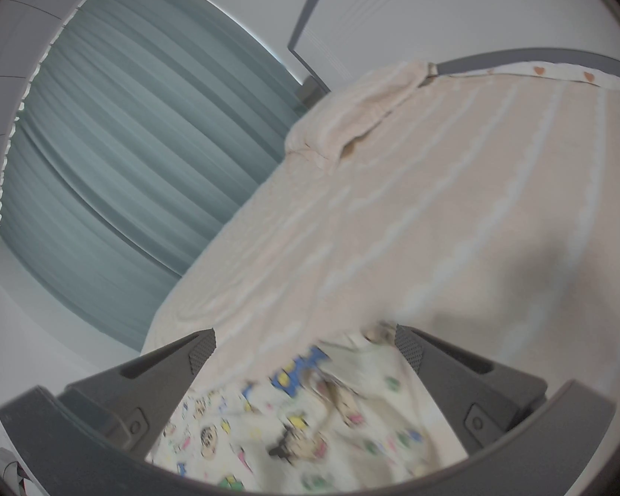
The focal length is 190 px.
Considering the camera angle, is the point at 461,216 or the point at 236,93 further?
the point at 236,93

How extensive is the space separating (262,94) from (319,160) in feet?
3.446

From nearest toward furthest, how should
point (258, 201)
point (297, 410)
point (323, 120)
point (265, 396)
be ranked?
point (297, 410) < point (265, 396) < point (323, 120) < point (258, 201)

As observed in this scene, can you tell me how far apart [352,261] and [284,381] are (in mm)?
142

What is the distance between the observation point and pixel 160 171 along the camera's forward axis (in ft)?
3.451

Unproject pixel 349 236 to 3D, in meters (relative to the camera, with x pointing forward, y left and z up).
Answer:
(0.245, -0.051, 0.015)

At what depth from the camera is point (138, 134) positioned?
87.8 cm

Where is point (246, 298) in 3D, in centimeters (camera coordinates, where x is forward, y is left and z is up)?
(33.9, 11.6, -9.4)

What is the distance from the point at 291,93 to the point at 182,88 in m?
0.747

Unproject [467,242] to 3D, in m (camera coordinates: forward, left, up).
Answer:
(0.138, -0.134, 0.003)

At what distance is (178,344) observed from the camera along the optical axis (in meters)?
0.065

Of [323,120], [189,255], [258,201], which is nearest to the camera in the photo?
[323,120]

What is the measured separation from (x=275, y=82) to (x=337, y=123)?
1.095 m

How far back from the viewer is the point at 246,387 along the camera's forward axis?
0.601 feet

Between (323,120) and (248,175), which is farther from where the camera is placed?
(248,175)

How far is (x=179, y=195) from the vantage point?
1.169 meters

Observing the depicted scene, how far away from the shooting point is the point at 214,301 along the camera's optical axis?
0.443m

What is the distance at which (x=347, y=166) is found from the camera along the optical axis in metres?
0.365

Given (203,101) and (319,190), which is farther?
(203,101)

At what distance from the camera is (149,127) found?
34.95 inches

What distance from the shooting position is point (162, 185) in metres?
1.101

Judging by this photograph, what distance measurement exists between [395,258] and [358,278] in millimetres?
43

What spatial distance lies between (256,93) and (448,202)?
1402mm
